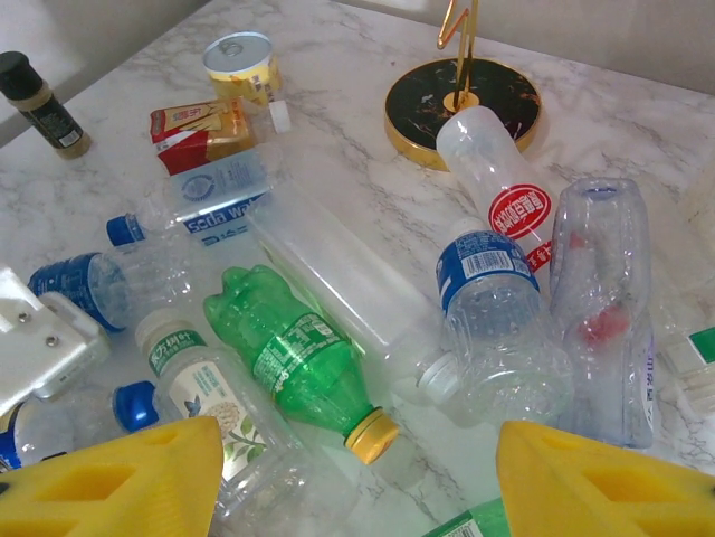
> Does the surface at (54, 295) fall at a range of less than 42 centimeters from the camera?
Yes
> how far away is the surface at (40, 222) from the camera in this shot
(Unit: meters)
0.439 meters
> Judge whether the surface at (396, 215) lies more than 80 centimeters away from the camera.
No
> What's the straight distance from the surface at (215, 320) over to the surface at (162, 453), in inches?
9.7 inches
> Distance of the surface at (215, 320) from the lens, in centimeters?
31.1 centimeters
